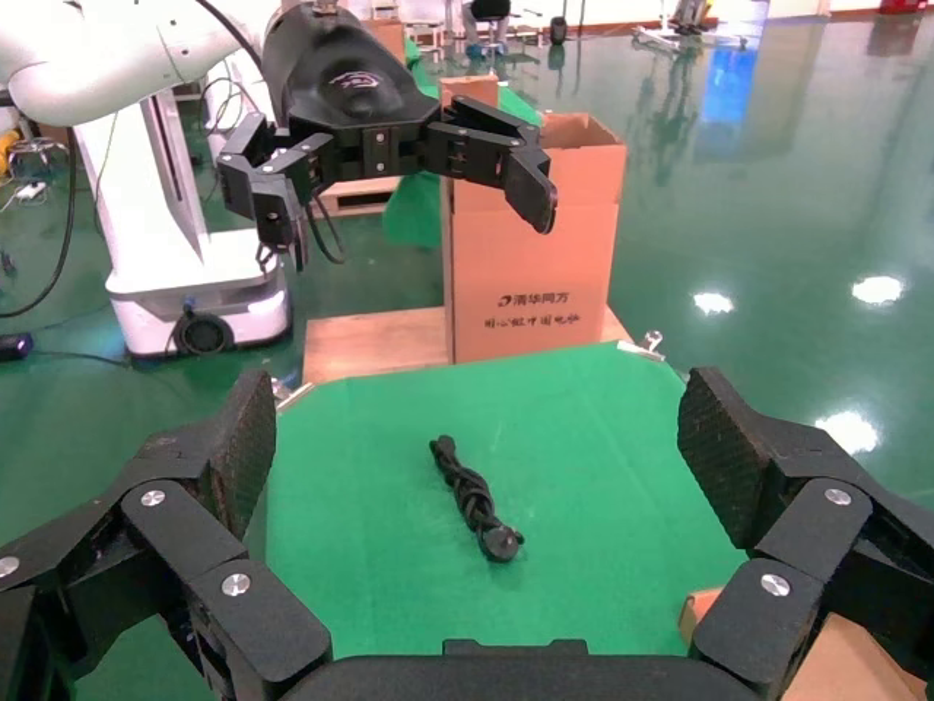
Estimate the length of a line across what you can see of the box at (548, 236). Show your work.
Real size ≈ 41.3 cm
Opposite edges: (442, 240), (614, 234)
Size in the image = sqrt((614 - 442)^2 + (240 - 234)^2) = 172 px
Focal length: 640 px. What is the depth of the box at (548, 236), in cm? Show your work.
Distance = focal length * real size / size in the image = 640 * 41.3 / 172 = 153.7 cm
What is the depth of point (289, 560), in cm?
68.4
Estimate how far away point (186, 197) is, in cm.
202.9
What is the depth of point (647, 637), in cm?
58.8
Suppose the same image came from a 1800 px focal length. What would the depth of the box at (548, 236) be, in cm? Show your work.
Distance = focal length * real size / size in the image = 1800 * 41.3 / 172 = 432.2 cm
